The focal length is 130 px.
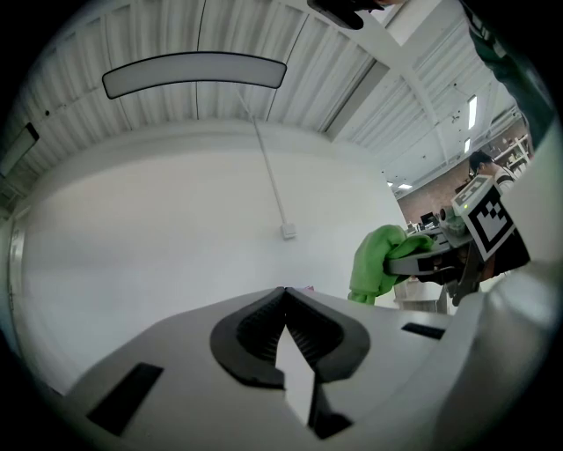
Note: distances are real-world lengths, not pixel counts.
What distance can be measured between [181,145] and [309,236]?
1204mm

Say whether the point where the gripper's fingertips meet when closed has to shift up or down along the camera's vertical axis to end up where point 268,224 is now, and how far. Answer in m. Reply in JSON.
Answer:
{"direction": "up", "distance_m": 0.042}

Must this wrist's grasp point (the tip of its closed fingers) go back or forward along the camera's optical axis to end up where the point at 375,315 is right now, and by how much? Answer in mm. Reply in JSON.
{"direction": "back", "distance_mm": 53}

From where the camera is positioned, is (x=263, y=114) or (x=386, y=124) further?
(x=386, y=124)

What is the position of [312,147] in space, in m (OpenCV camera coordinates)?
(0.345, -0.841, 1.358)

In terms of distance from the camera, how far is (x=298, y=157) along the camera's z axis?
1.197m

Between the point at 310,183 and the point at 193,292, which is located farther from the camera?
the point at 310,183

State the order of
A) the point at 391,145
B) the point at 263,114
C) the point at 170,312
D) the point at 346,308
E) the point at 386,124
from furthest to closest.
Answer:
1. the point at 391,145
2. the point at 386,124
3. the point at 263,114
4. the point at 170,312
5. the point at 346,308

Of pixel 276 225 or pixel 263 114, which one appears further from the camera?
pixel 263 114

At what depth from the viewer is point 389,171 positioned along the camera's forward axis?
9.825 ft

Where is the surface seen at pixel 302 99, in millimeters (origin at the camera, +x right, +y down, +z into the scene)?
(209, -1268, 1079)

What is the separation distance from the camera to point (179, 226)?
0.636 meters

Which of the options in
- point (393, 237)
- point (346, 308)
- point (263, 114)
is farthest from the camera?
point (263, 114)

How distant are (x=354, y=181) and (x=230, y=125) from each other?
1.454m

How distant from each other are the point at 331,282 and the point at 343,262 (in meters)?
0.197

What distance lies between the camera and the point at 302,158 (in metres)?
1.203

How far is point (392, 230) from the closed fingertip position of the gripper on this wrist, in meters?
0.161

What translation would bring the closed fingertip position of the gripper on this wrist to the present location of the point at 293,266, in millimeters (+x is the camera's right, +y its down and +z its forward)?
(61, 216, 675)

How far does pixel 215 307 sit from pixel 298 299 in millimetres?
58

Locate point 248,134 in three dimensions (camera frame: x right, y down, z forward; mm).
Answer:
(-312, -822, 1089)

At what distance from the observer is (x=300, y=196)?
101.1 cm

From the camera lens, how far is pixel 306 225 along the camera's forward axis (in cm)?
93.3

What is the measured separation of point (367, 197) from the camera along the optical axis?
1406mm

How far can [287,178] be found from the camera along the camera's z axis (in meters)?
1.037

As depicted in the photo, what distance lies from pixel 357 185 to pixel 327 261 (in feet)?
3.458

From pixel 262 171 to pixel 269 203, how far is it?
288 millimetres

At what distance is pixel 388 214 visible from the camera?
1.504 metres
